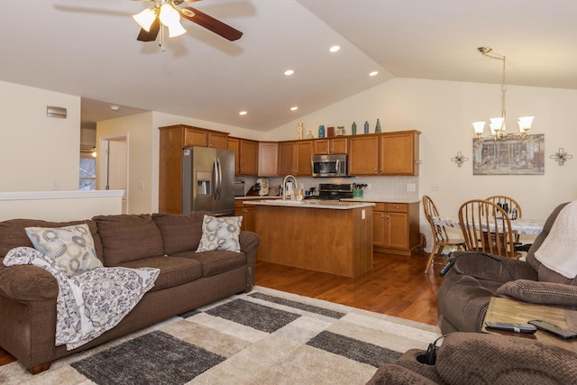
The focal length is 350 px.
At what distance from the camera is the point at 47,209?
3.48 m

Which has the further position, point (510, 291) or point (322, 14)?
point (322, 14)

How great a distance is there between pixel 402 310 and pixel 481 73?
12.1 ft

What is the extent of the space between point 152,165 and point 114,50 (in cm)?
230

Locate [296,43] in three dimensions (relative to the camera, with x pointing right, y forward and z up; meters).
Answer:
(0.10, 4.43, 1.89)

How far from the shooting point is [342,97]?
692 centimetres

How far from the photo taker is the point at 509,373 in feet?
2.50

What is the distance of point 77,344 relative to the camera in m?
2.22

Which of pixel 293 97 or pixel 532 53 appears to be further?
pixel 293 97

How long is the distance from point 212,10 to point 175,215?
2.15 metres

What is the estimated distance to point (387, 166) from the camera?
619 centimetres

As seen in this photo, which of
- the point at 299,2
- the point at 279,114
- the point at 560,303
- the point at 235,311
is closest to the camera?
the point at 560,303

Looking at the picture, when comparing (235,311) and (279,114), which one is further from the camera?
(279,114)

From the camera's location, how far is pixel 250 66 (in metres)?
4.79

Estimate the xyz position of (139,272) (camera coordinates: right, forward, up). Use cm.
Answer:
(-111, 258, -60)

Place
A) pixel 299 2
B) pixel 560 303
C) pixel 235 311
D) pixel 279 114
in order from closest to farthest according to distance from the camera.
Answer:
pixel 560 303
pixel 235 311
pixel 299 2
pixel 279 114

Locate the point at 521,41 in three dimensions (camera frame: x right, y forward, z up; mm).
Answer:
(2293, 3424, 1481)

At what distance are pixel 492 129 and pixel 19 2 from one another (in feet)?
15.8

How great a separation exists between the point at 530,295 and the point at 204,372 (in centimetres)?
179

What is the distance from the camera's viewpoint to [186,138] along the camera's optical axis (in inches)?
221

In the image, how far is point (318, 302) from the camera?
3.35 metres

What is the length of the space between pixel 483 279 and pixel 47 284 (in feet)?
9.41

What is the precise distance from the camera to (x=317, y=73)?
17.9ft
